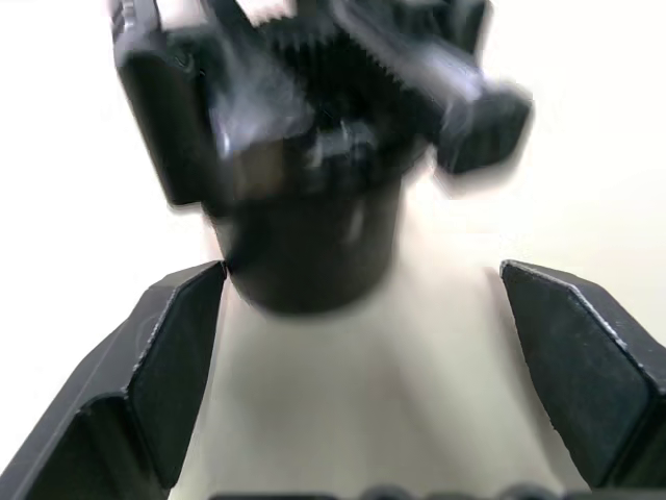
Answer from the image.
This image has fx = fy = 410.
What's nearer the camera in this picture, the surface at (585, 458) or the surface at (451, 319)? The surface at (585, 458)
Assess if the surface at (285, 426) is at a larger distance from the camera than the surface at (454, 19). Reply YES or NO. YES
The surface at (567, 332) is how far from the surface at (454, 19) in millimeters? 57 millimeters
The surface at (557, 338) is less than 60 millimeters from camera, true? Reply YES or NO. NO
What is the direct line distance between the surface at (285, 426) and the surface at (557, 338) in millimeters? 57 millimeters
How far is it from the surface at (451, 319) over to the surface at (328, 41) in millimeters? 70 millimeters
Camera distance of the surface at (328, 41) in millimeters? 63 millimeters
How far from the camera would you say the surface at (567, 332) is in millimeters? 73 millimeters
